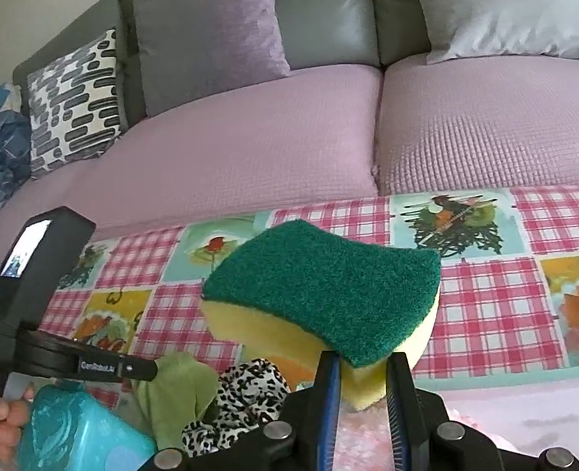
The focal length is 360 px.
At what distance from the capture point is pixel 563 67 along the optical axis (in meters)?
0.478

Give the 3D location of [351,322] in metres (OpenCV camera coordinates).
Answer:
(0.021, 0.030, 0.121)

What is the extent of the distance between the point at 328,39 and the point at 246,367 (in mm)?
801

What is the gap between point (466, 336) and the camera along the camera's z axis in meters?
0.223

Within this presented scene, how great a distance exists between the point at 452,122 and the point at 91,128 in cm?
97.1

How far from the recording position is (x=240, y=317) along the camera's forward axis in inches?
5.62

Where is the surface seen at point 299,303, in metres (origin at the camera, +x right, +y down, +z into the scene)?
(0.003, 0.025, 0.133)

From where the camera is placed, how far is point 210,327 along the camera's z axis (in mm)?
156

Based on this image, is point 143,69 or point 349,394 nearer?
point 349,394

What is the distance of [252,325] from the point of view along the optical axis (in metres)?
0.141

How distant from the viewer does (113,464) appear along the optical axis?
18.5 centimetres

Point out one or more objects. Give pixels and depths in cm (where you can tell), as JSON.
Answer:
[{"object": "sofa", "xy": [259, 147], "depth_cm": 53.8}, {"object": "teal wipes pack", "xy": [72, 446]}, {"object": "green cloth", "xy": [174, 386], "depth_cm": 26.7}, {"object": "scrunchie", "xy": [248, 390], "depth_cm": 23.1}]

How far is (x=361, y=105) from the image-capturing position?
2.015 ft

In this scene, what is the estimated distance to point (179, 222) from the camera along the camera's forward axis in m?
0.470

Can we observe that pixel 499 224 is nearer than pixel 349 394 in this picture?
No

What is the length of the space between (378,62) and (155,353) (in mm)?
812

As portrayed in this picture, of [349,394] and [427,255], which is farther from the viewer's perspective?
[427,255]

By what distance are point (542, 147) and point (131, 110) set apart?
1085 millimetres
